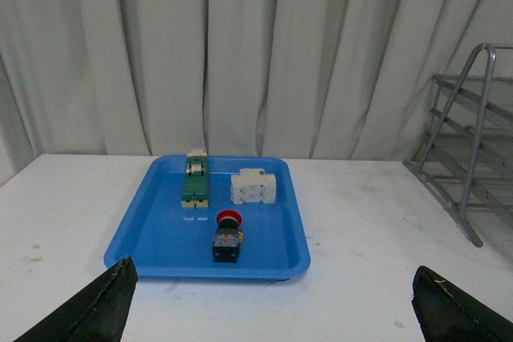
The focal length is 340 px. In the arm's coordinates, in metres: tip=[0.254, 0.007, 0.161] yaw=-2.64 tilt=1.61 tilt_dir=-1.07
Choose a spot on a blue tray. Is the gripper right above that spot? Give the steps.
Blue tray: at (164, 237)
Spot straight below the gripper: below the picture
Gap right in the picture ≈ -0.112 m
Gap up in the picture ≈ 0.343 m
Picture right, in the arm's axes = (cos(yaw), sin(yaw)) = (cos(-2.64), sin(-2.64)) = (-0.877, -0.481)
Picture up, in the arm's axes = (-sin(yaw), cos(yaw)) = (0.481, -0.877)
Move = gap right × picture right + gap up × picture up = -0.112 × (-0.877, -0.481) + 0.343 × (0.481, -0.877) = (0.263, -0.247) m
Goal = tip + move = (0.254, 0.007) + (0.263, -0.247) = (0.517, -0.240) m
Length of the move = √(0.263² + (-0.247)²) = 0.361 m
Lined up (within 0.02 m)? 0.361 ≥ 0.02, so no
